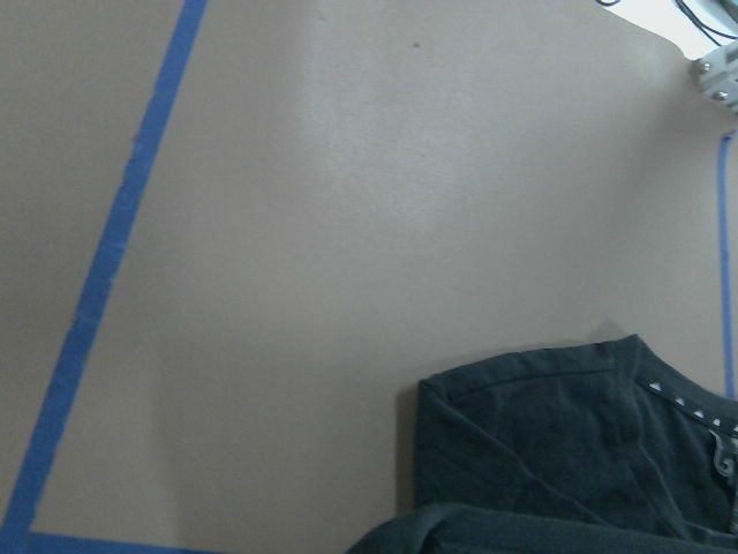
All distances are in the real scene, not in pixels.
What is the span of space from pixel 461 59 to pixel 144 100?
7.51 inches

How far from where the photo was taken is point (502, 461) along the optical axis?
0.279 m

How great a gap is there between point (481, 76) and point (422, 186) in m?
0.093

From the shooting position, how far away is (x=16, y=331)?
20.5cm

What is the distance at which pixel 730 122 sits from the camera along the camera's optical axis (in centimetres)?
44.2

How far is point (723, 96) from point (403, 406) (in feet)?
1.213

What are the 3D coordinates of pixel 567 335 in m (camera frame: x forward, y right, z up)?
(0.322, 0.119, -0.033)

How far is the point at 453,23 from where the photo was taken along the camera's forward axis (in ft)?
1.103

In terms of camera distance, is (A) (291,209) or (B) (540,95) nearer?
(A) (291,209)

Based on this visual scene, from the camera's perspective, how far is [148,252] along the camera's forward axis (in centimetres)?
23.1

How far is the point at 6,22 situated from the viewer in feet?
0.743

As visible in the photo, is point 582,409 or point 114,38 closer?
point 114,38

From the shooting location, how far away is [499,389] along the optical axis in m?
0.289

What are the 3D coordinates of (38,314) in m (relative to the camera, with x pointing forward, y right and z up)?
(0.209, -0.129, -0.013)

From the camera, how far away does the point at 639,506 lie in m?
0.312

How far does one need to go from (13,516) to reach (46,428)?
31 mm

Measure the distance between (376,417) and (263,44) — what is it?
19.7 cm

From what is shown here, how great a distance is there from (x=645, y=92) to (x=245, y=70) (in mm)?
304

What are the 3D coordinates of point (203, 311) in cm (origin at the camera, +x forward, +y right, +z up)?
(23.6, -7.3, -1.4)

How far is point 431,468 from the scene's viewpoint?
0.262 m

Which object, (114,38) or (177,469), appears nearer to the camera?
(177,469)

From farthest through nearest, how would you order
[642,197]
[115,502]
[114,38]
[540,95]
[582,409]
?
[642,197] → [540,95] → [582,409] → [114,38] → [115,502]

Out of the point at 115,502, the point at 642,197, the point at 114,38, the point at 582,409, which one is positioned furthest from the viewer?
the point at 642,197
